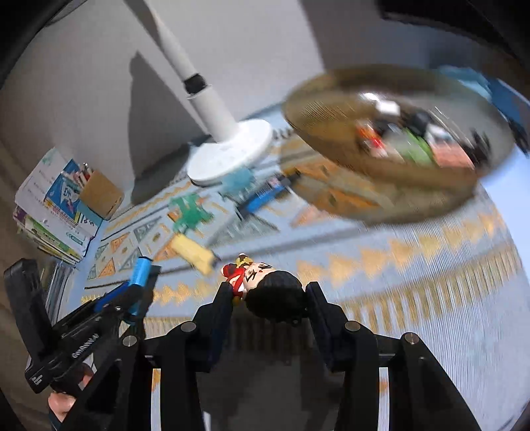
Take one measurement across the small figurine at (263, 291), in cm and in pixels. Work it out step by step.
Physical span ≈ 3.1 cm
Edges: (254, 314), (273, 268)
Span in pixels = √((273 − 254)² + (314 − 268)²) = 50 px
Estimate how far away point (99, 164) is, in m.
0.398
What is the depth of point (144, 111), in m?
0.314
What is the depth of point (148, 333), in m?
0.188
